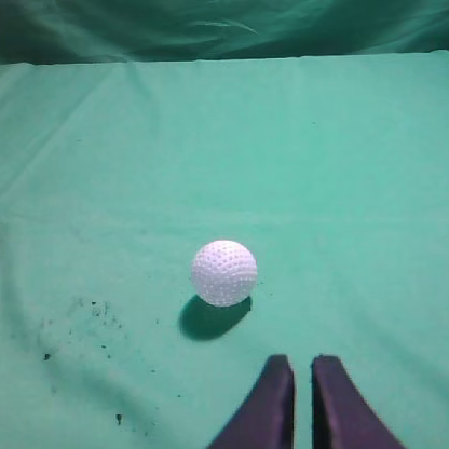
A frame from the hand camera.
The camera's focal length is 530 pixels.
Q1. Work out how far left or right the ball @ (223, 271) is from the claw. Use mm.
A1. The lateral move that lines the hand up with the ball @ (223, 271) is 39 millimeters to the left.

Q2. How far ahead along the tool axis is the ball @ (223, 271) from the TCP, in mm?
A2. Projected onto the approach axis, the distance from the fingertips to the ball @ (223, 271) comes to 172 millimeters.

